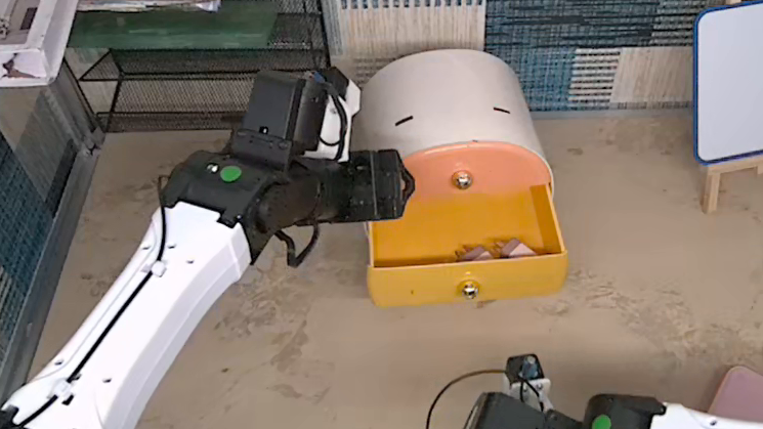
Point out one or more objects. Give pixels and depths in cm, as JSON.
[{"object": "white round drawer cabinet", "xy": [448, 97], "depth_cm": 95.1}, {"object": "black wire shelf", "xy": [193, 11], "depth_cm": 83.3}]
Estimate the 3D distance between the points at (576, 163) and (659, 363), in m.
0.339
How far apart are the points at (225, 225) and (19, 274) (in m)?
0.690
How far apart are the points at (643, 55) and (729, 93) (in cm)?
19.3
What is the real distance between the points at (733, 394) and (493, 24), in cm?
59.8
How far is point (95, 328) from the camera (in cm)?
48.3
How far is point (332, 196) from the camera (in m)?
0.693
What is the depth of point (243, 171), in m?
0.574
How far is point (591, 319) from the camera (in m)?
1.007
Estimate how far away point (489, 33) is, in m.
1.158
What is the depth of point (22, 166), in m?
1.088
